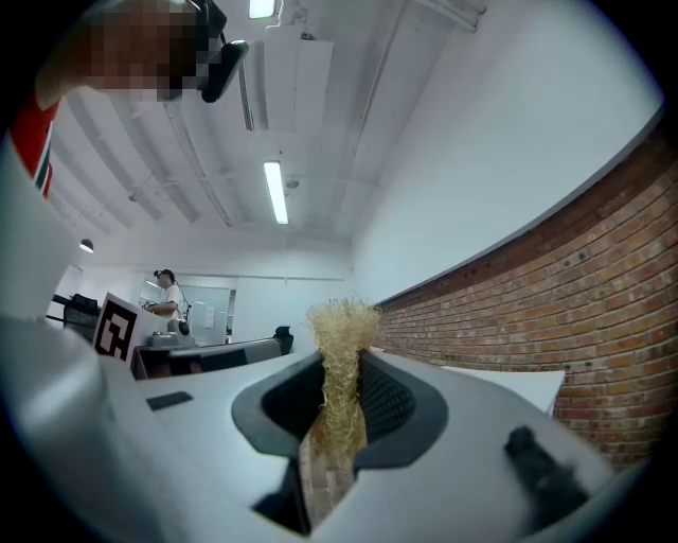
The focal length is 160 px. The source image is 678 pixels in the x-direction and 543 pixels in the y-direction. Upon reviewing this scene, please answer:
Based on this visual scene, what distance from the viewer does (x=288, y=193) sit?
2.68 meters

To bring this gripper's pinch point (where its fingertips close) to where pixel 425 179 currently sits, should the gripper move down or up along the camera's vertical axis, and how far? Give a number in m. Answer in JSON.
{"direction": "up", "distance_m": 0.878}

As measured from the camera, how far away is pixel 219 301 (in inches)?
171.58

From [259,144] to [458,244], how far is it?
2.83 m

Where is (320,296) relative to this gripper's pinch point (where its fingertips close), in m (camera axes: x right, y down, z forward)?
(-0.403, 0.488, 3.159)

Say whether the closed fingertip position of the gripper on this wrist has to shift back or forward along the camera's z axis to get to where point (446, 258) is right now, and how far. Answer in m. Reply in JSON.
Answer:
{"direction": "forward", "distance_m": 0.950}

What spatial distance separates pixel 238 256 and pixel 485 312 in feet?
13.34

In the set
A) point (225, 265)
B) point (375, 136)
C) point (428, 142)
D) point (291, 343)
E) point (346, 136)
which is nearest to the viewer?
point (428, 142)

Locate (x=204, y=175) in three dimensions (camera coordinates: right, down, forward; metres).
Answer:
(-2.480, -1.739, 2.155)

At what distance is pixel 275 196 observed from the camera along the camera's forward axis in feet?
7.15

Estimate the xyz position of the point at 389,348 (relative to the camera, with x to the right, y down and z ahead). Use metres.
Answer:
(0.702, 1.118, 2.106)

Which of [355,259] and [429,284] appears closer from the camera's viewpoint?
[429,284]

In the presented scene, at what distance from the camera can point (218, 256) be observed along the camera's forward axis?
313.8 cm

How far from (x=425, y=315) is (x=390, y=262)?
0.76 m

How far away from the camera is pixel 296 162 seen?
2.24 metres

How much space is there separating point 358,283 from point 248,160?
2975 mm

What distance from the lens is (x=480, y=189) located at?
73.4cm

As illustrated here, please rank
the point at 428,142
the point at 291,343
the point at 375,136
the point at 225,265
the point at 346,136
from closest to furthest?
1. the point at 428,142
2. the point at 375,136
3. the point at 346,136
4. the point at 291,343
5. the point at 225,265

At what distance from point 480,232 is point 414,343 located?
1.29 meters

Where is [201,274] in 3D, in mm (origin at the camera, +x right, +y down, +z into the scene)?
(-3091, 86, 2922)

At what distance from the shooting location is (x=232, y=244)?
129.39 inches

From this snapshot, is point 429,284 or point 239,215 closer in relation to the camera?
point 429,284

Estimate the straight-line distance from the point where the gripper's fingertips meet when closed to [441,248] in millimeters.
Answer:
1294

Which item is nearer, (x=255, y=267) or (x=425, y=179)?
(x=425, y=179)

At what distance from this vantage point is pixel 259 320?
9.335 ft

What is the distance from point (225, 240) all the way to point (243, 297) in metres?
1.51

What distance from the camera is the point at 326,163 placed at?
7.456ft
